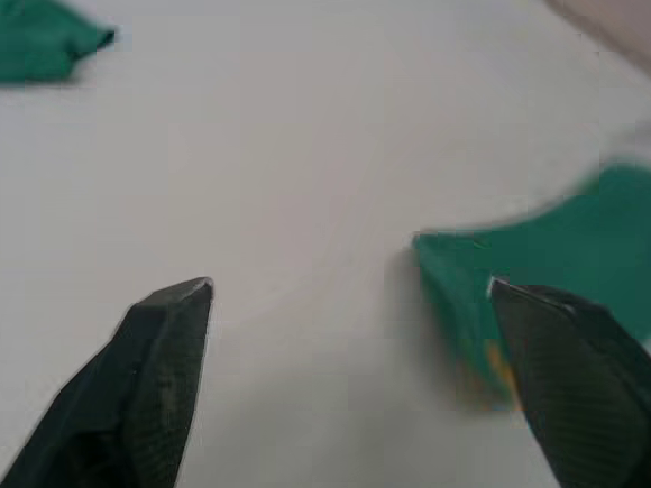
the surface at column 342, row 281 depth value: 179 mm.
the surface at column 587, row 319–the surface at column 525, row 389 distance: 21 mm.
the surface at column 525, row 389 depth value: 86 mm.
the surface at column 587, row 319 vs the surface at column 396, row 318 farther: The surface at column 396, row 318.
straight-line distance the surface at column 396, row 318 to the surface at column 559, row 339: 97 mm.
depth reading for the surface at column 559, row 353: 75 mm.
